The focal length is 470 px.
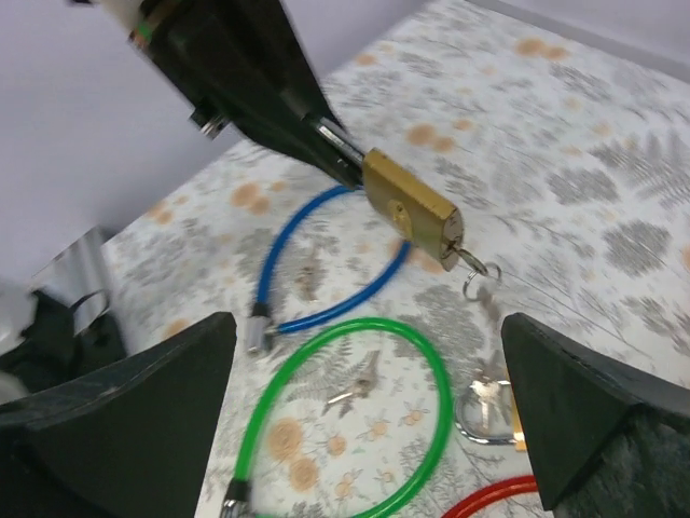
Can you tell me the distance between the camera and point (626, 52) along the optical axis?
0.562 meters

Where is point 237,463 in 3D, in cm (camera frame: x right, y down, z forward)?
(-10.2, 19.5, 44.8)

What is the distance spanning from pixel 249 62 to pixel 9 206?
2.165ft

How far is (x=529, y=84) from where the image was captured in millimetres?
596

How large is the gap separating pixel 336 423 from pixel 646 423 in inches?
15.86

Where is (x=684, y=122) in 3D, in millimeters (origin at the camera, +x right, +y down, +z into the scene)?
(366, -148, 480)

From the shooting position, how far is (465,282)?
0.476 meters

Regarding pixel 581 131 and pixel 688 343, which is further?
pixel 581 131

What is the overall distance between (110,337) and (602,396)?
0.628 m

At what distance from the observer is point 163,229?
71.7cm

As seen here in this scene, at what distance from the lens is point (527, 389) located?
0.124 m

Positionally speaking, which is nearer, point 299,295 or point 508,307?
point 508,307

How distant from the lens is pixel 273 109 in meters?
0.239

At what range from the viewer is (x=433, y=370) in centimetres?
42.9

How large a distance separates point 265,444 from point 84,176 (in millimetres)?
522

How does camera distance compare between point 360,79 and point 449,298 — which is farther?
point 360,79

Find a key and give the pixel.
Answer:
[466, 260]

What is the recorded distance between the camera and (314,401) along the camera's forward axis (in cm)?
46.7
